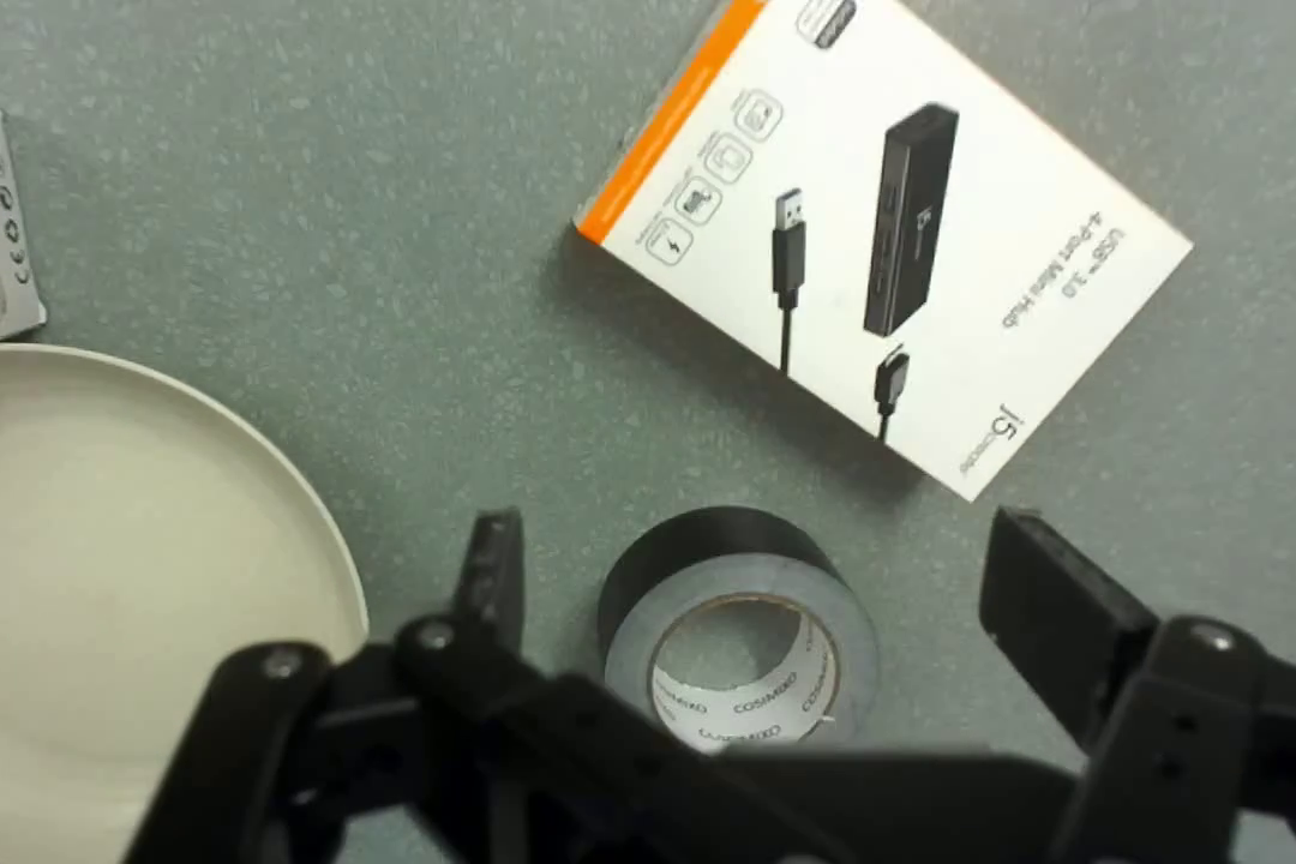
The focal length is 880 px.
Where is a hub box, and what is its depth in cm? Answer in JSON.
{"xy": [984, 215], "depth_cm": 32.3}
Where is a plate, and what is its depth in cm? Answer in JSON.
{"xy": [72, 563], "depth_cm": 39.4}
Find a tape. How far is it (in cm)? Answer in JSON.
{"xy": [718, 540], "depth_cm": 36.7}
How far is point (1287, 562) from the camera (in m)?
0.425
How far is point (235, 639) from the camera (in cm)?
40.6
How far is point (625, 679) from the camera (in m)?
0.364
